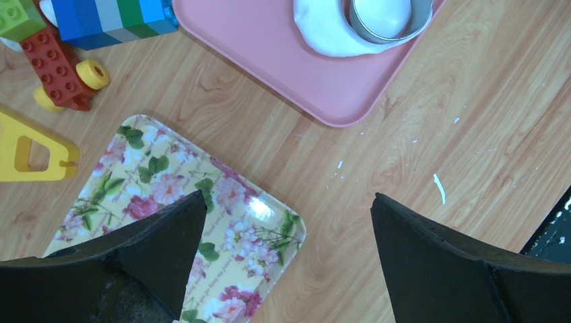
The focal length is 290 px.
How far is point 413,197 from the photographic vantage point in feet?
0.98

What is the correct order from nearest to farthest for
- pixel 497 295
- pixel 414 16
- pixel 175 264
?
pixel 497 295, pixel 175 264, pixel 414 16

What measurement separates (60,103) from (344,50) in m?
0.27

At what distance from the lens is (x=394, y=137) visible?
295 mm

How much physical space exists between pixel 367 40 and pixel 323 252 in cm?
21.4

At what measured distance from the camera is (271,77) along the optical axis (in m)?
0.29

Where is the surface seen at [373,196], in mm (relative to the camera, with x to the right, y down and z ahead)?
(85, 34, 301)

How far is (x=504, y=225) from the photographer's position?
30.1 centimetres

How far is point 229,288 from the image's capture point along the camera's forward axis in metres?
0.31

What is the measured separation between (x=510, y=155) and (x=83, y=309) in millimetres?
357

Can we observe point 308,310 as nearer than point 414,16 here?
No

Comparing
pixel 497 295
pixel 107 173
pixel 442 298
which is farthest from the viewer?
pixel 107 173

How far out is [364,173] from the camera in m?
0.30

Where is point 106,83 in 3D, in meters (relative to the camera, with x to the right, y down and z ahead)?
(-0.182, -0.080, 0.284)

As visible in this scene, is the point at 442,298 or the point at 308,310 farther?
the point at 308,310

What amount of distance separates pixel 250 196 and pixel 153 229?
20.7cm

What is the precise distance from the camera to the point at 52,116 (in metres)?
0.30

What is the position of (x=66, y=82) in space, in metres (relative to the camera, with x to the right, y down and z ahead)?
(-0.206, -0.075, 0.265)

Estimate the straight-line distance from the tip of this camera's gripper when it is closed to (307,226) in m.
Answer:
0.16

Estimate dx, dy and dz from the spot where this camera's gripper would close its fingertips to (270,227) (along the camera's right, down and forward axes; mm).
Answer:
(-20, 48, 153)

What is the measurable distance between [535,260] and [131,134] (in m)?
0.32

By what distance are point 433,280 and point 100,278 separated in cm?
8.9

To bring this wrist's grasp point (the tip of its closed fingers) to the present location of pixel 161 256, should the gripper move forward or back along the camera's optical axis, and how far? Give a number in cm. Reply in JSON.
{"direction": "back", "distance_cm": 5.2}

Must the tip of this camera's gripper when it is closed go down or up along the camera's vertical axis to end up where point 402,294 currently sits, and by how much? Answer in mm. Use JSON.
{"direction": "down", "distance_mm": 32}

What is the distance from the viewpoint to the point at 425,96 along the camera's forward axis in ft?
0.95

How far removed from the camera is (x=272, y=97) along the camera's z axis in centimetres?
29.3

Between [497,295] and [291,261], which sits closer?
[497,295]
